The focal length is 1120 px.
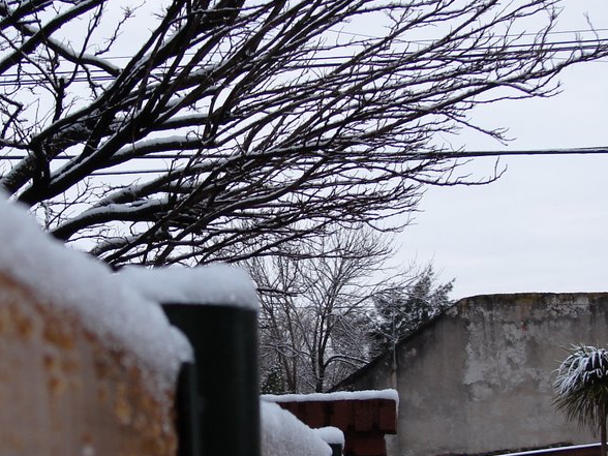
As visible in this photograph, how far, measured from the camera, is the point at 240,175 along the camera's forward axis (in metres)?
7.79

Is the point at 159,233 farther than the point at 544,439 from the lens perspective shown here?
No

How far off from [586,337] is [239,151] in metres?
23.7

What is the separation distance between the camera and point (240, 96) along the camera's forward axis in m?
7.74

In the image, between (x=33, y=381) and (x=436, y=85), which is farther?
(x=436, y=85)

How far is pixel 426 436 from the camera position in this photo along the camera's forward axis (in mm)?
27824

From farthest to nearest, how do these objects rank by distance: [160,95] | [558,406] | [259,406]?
[558,406]
[160,95]
[259,406]

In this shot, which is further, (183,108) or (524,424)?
(524,424)

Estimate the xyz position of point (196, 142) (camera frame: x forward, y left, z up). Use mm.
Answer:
(7963, 762, 611)

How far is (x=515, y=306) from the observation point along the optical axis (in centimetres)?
2959

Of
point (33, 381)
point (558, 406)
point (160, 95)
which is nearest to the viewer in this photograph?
point (33, 381)

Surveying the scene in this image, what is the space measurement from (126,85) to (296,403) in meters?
3.60

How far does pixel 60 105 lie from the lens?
7754 millimetres

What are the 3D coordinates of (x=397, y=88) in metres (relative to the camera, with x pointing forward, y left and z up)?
(8.07, -0.66, 0.99)

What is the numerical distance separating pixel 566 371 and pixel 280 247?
650 inches

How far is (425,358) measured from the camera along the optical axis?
28487 mm

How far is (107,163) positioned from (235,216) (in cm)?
112

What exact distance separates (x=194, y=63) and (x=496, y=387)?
73.1 ft

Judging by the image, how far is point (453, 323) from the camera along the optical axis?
2899 cm

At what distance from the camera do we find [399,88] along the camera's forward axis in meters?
8.09

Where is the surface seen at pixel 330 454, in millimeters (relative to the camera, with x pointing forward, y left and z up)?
(2669, -63, -542)

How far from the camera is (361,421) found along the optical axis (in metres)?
4.70

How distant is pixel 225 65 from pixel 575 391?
18.1 m
